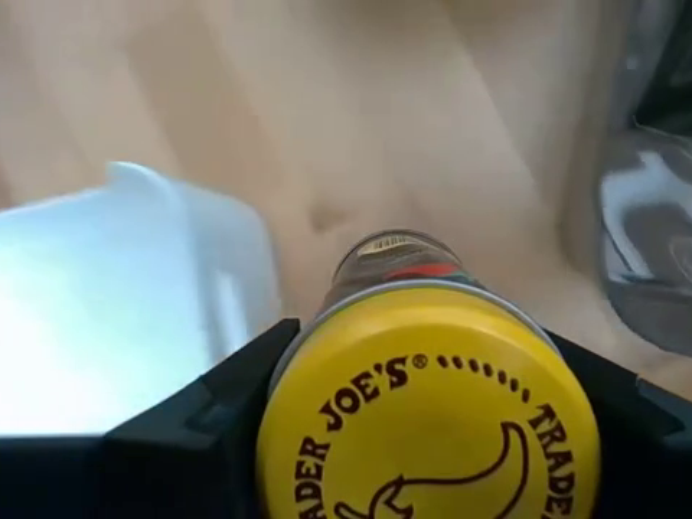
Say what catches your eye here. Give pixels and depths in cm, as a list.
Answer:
- yellow-capped spice jar (427, 411): 6.8 cm

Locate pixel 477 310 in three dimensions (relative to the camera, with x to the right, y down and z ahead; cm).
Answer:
(2.0, 0.8, 6.9)

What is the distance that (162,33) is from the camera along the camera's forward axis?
0.747ft

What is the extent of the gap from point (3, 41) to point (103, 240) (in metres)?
0.120

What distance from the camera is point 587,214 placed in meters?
0.189

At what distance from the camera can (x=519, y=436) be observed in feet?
0.223

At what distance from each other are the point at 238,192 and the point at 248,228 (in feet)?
0.113

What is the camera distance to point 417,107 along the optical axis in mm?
202

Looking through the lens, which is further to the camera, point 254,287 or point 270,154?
point 270,154

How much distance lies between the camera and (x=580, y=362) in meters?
0.078

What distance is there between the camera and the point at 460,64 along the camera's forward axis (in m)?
0.196

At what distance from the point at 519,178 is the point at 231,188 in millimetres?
132

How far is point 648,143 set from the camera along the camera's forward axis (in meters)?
0.182

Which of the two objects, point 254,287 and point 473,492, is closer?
point 473,492

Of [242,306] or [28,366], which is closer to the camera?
[242,306]

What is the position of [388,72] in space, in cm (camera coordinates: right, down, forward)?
(1.9, -8.2, 20.3)

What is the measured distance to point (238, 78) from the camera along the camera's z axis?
22.0 cm

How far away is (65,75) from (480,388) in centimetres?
26.5
